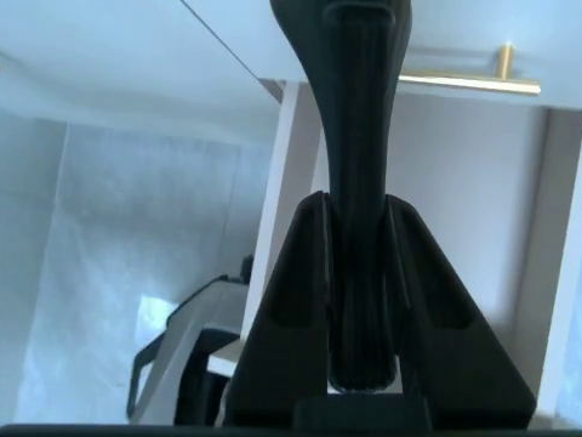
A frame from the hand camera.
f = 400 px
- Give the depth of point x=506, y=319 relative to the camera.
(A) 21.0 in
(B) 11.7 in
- (A)
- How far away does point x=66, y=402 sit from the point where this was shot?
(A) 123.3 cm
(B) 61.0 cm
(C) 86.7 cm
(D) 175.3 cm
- (A)
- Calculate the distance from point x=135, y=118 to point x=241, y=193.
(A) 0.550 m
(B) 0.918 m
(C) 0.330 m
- (C)
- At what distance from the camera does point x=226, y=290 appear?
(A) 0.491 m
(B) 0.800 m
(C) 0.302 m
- (B)
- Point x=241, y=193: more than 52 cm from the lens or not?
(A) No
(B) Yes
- (B)
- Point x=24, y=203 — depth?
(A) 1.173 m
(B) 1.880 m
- (A)
